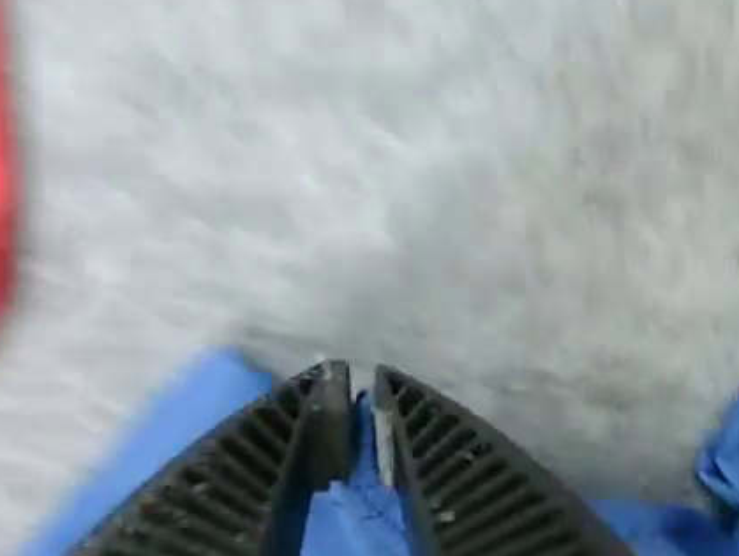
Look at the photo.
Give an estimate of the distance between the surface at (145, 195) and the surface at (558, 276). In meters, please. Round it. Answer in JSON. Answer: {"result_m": 0.12}
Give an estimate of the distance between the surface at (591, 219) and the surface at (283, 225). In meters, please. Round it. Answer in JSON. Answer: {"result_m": 0.09}
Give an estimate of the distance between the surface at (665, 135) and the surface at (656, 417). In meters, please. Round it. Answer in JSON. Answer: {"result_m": 0.08}
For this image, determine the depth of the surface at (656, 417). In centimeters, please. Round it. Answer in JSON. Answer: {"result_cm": 24}
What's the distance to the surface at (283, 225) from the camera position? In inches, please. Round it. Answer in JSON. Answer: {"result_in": 9}
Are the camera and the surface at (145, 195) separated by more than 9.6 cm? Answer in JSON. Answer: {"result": true}
